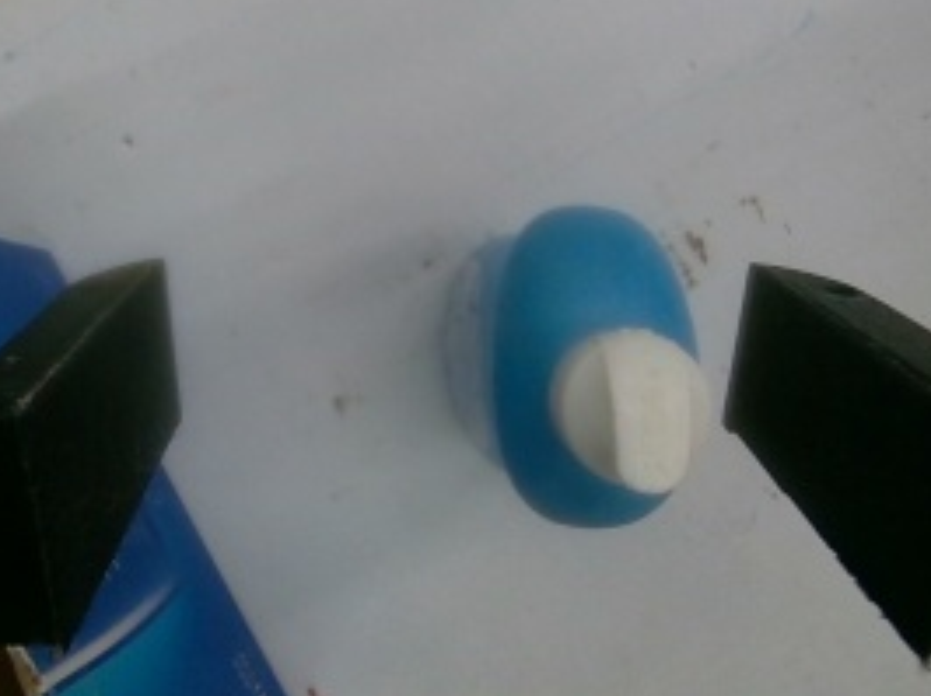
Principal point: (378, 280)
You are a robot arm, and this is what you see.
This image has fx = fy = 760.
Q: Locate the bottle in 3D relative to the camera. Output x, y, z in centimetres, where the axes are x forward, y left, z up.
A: (17.4, -4.4, -1.4)
